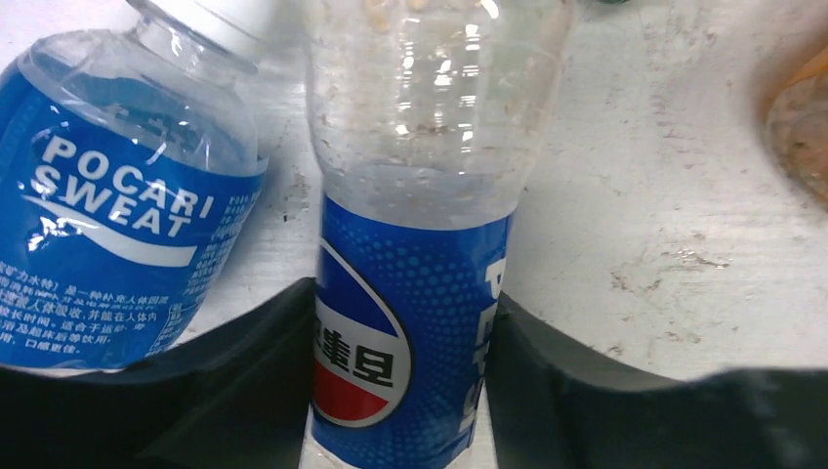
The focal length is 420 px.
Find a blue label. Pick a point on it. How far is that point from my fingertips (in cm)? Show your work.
Where the fingertips would meet: at (397, 287), depth ≈ 14.9 cm
Blue label: at (409, 280), depth ≈ 9.9 cm
Ahead = object depth − fingertip depth = 9.9 − 14.9 = -5.0 cm
Right of the fingertips ≈ 0.5 cm
Down from the fingertips ≈ -0.7 cm
Distance = √(ahead² + right² + down²) = √((-5.0)² + 0.5² + (-0.7)²) = 5.1 cm
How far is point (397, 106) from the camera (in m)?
0.12
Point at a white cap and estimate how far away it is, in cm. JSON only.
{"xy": [233, 21], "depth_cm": 9.8}
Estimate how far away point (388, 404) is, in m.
0.11
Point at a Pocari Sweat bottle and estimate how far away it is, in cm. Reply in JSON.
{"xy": [133, 165], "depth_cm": 9.6}
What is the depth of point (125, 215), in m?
0.10
